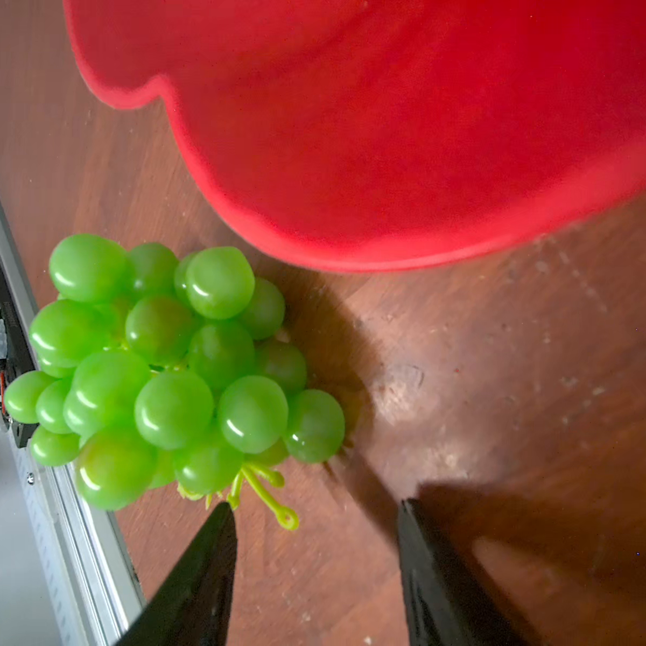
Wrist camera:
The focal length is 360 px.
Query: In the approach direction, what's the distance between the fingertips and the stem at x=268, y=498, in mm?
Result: 20 millimeters along the approach axis.
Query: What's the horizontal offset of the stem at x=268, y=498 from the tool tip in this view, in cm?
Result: Just about 1.5 centimeters left.
